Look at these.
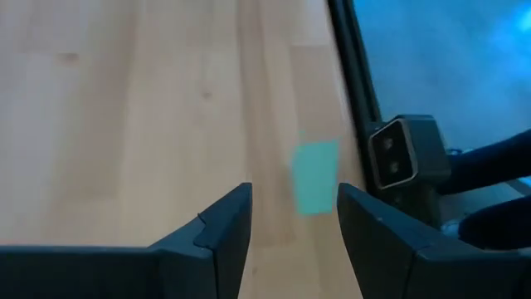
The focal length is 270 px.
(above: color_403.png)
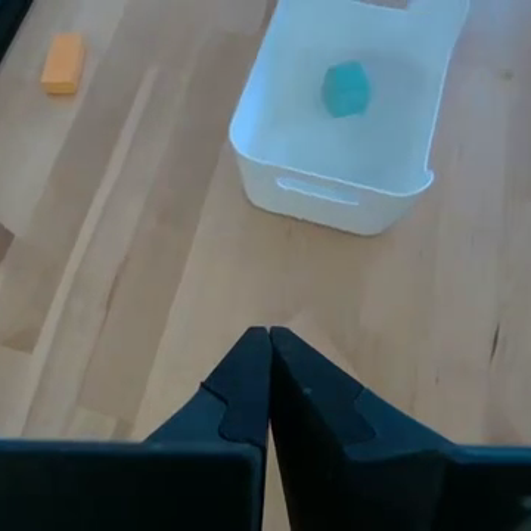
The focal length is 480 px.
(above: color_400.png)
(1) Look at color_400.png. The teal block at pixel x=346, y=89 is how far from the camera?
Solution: 40.1 cm.
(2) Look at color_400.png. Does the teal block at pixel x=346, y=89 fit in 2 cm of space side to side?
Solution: No.
